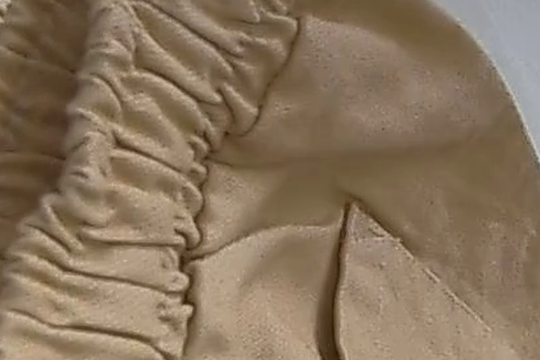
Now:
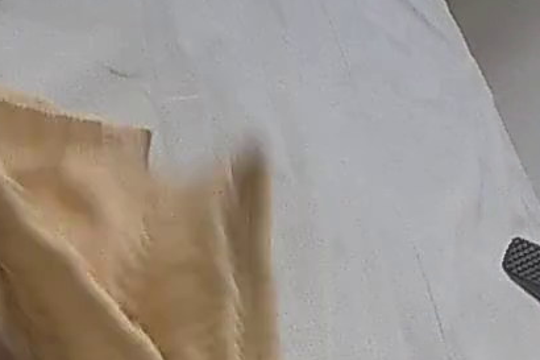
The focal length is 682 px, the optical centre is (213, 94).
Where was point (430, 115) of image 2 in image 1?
out of view
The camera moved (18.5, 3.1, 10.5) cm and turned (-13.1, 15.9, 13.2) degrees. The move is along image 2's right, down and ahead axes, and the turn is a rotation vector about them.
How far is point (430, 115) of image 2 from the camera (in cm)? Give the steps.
In image 1: out of view, so can't triangulate
Depth ~ 67.6 cm
